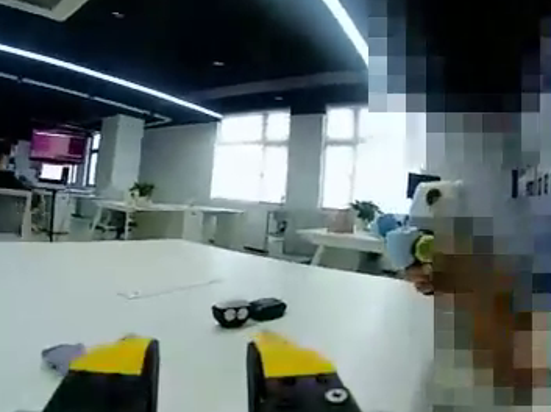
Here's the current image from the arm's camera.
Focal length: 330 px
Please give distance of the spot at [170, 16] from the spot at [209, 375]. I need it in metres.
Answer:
3.18 m
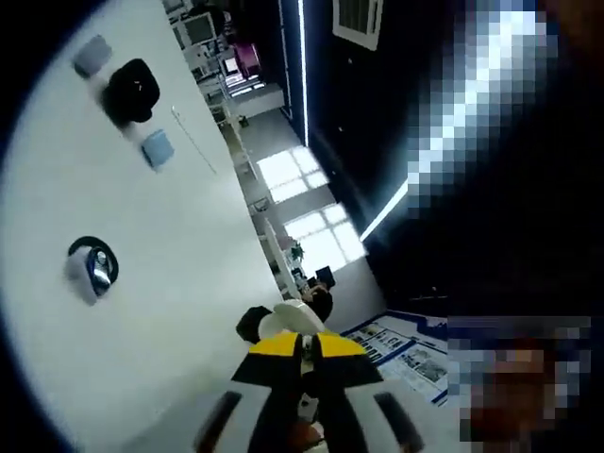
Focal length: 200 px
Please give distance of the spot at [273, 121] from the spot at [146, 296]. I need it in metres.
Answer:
6.94 m
